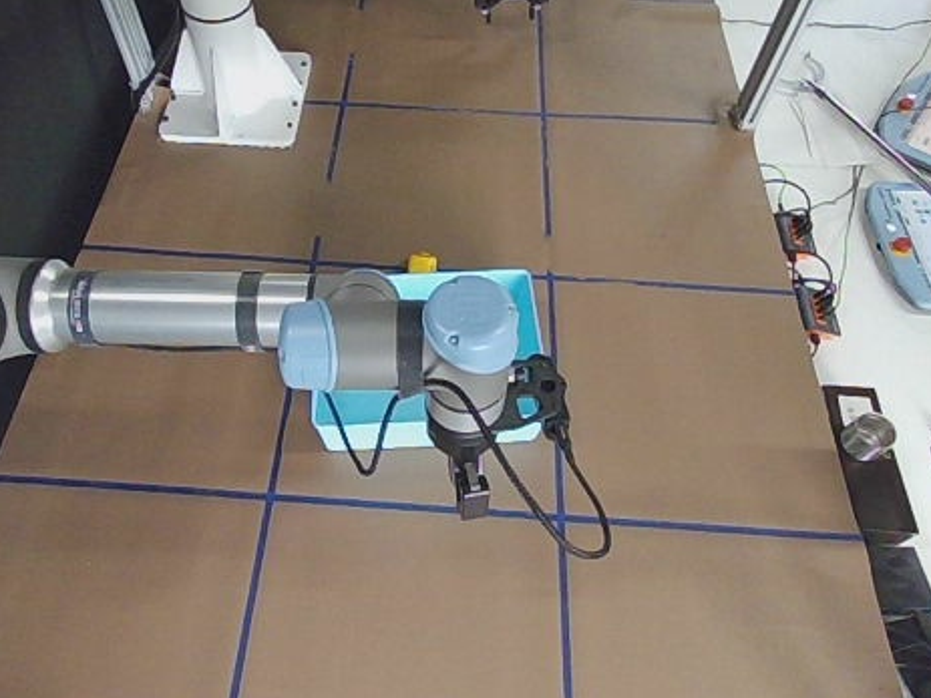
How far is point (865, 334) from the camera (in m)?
1.302
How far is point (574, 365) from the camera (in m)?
1.144
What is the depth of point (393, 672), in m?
0.899
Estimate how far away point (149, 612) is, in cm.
93.9
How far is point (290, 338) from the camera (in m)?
0.594
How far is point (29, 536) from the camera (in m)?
0.995
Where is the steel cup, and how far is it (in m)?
(867, 437), 1.083 m
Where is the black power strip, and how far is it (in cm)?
(815, 296), 129.3 cm
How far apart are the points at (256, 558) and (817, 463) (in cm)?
79.1
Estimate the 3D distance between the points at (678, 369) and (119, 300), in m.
0.821
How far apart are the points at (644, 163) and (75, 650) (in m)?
1.190
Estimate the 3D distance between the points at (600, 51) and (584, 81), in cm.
10.6
